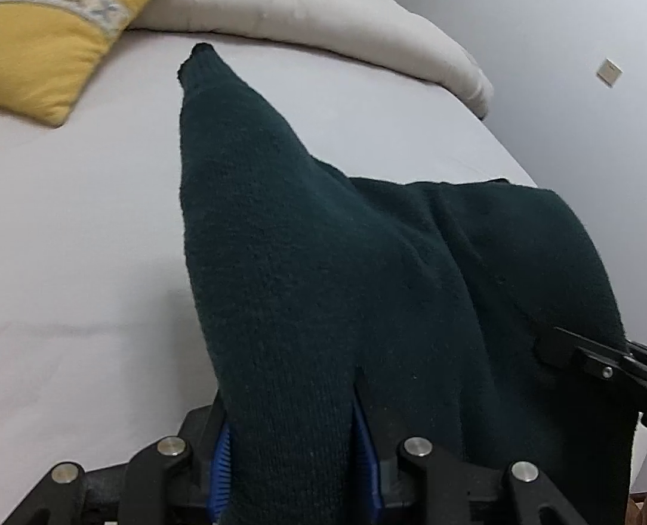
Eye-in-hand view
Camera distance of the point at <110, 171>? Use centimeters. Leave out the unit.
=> 33
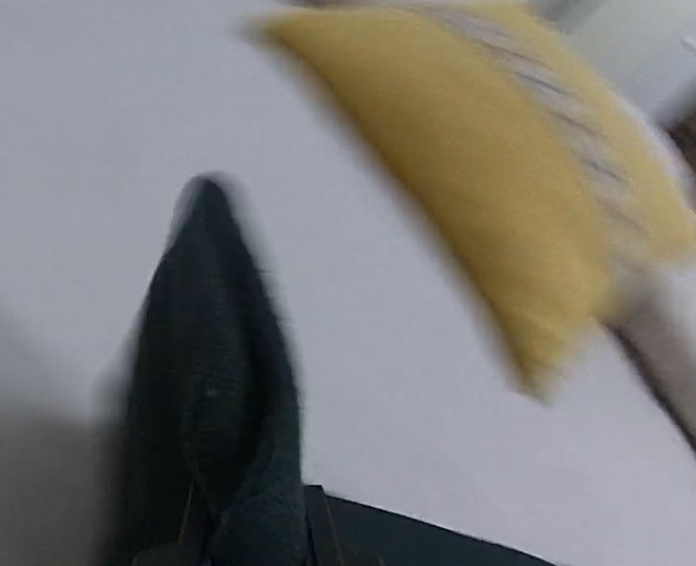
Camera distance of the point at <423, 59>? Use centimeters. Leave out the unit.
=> 51
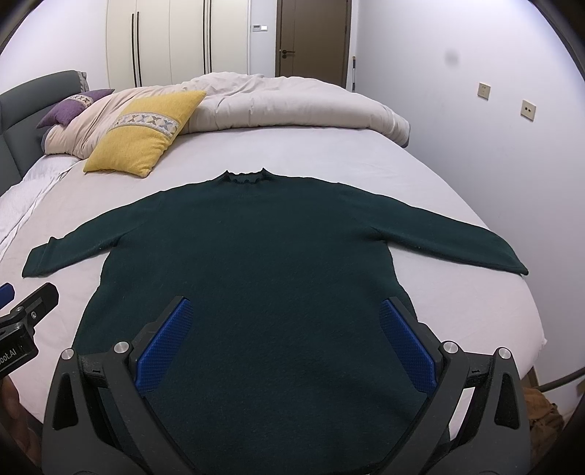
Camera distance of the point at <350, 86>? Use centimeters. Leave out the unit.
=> 232
